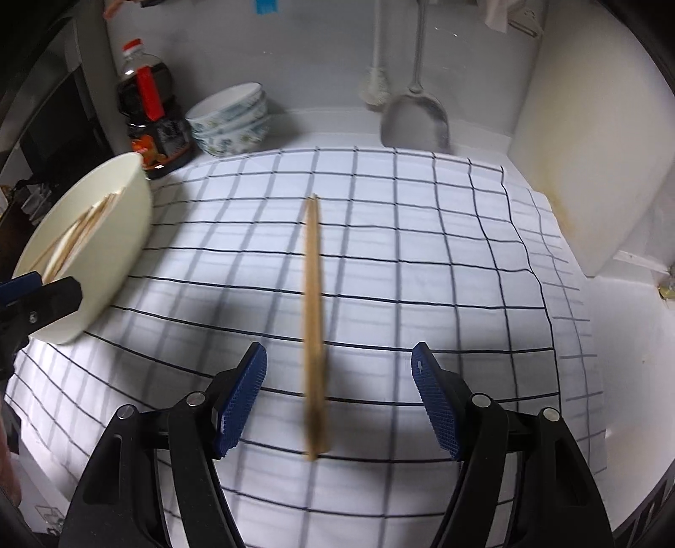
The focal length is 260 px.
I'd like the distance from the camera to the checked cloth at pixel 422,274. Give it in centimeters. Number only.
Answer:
20.8
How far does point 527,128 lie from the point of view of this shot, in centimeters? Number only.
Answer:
27.1
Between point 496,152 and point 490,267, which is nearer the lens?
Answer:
point 490,267
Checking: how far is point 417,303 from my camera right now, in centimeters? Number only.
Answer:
19.4
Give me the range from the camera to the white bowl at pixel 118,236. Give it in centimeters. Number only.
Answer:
18.2
